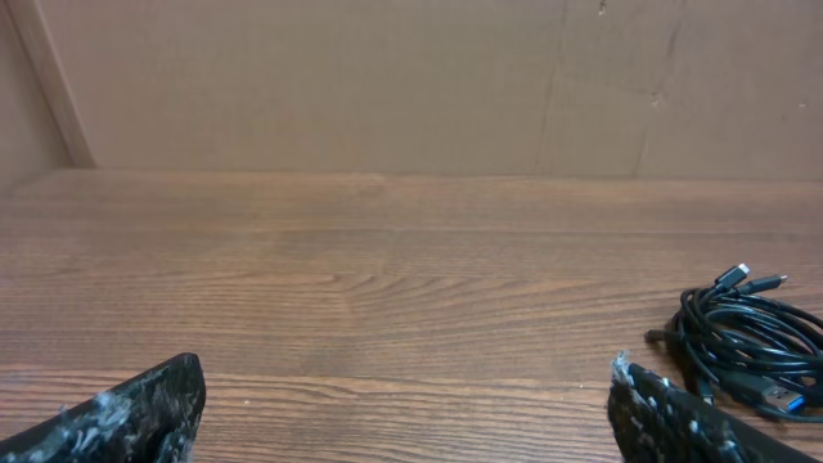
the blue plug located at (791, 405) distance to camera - 27 centimeters
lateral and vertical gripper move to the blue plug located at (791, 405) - 25 centimeters right and 15 centimeters down
